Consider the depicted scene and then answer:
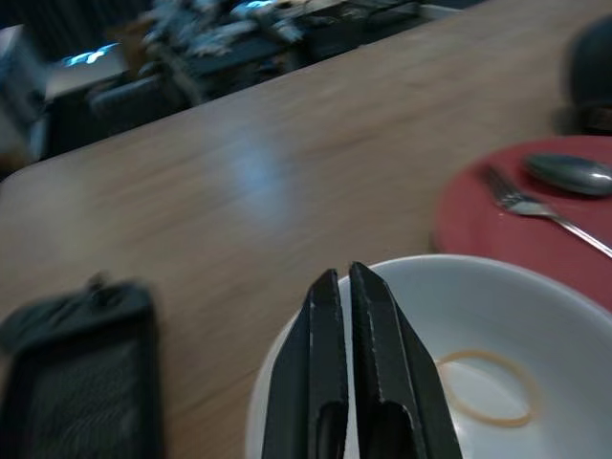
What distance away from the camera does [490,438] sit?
154mm

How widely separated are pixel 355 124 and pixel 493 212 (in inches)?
7.26

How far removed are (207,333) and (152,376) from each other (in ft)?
0.134

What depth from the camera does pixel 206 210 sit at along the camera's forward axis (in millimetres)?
332

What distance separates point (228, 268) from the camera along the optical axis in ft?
0.893

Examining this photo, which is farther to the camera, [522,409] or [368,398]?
[522,409]

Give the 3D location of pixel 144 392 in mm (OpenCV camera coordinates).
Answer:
(-81, 81, 193)

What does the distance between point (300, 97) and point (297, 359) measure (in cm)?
43.4

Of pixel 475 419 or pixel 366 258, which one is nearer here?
pixel 475 419

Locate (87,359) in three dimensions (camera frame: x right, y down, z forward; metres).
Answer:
(-0.119, 0.070, 0.209)

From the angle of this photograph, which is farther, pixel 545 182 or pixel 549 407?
pixel 545 182

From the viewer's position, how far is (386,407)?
0.065 m

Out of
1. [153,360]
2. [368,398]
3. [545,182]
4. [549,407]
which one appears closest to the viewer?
[368,398]

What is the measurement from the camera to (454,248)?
0.772ft

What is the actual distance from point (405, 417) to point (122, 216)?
343 mm

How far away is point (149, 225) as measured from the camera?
33.3 centimetres

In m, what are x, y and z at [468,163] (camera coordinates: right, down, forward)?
(0.123, -0.050, 0.306)

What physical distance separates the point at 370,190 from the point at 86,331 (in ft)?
0.695

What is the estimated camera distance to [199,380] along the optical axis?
0.212 metres

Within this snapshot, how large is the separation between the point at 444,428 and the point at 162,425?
0.556 feet

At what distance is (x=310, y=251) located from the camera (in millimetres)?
269

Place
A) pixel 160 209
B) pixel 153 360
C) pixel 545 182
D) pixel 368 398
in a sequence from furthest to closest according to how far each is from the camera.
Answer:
pixel 160 209 > pixel 545 182 > pixel 153 360 > pixel 368 398

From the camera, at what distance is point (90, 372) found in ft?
0.665
